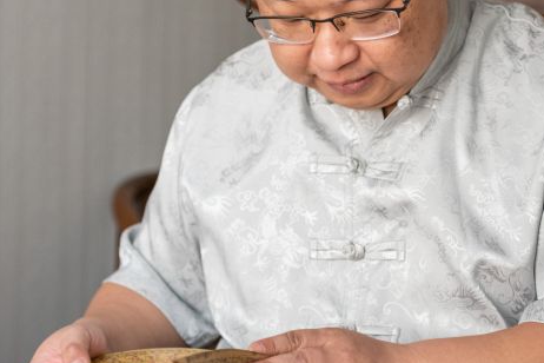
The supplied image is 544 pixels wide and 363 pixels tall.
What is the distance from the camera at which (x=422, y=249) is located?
1450 millimetres

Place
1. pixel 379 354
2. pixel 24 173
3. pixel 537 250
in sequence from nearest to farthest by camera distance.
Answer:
1. pixel 379 354
2. pixel 537 250
3. pixel 24 173

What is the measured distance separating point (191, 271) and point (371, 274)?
0.95ft

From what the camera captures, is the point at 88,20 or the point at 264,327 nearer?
the point at 264,327

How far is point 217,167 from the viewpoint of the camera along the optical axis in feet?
5.25

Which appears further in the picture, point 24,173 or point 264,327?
point 24,173

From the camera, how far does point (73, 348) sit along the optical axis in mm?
1352

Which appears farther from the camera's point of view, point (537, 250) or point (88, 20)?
point (88, 20)

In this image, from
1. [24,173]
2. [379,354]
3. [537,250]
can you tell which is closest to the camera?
[379,354]

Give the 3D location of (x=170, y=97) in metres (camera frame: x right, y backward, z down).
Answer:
(-0.23, -2.81, -0.19)

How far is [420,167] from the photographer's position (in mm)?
1464

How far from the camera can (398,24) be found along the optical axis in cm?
132

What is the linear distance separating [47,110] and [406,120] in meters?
1.11

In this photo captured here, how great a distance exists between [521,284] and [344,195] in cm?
23

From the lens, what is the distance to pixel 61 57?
245cm

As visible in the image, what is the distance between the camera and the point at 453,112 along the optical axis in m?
1.48

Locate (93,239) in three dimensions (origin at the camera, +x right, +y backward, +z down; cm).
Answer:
(-37, -259, 12)

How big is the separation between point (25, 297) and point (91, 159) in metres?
0.32

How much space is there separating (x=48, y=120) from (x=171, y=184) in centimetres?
85

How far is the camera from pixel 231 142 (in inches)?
63.3

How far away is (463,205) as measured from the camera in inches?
57.1

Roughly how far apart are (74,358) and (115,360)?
2.2 inches

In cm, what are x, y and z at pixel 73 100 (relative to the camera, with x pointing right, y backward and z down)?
(-39, -250, -16)
